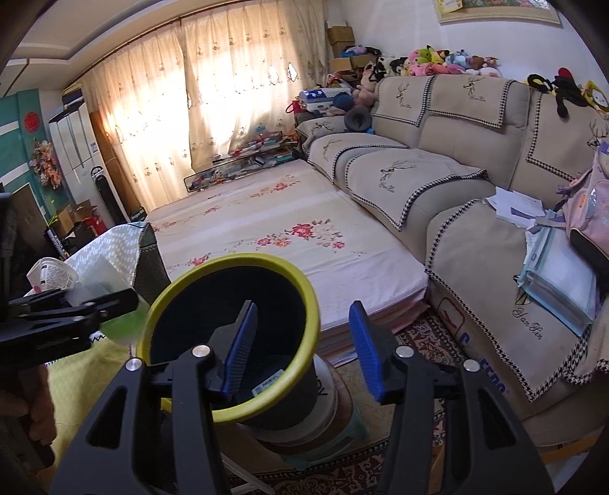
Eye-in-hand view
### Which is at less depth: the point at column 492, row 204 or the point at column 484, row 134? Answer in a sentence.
In the depth comparison of the point at column 492, row 204 and the point at column 484, row 134, the closer one is the point at column 492, row 204.

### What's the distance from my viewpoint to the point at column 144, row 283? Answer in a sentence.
From the look of it, the point at column 144, row 283 is 42.0 centimeters from the camera.

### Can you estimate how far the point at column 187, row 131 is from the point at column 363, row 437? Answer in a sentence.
The point at column 187, row 131 lies at a distance from the point at column 363, row 437 of about 295.9 centimeters.

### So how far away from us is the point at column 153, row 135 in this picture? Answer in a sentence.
Seen from the camera, the point at column 153, row 135 lies at a depth of 205.7 centimeters.

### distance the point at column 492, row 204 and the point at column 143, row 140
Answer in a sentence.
Going straight from the point at column 492, row 204 to the point at column 143, row 140 covers 307.5 centimeters.

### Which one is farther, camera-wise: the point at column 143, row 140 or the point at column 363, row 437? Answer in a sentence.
Out of the point at column 143, row 140 and the point at column 363, row 437, the one further from the camera is the point at column 143, row 140.

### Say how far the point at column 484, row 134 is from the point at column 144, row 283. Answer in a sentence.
From the point at column 484, row 134 to the point at column 144, row 283 it is 145.4 centimeters.

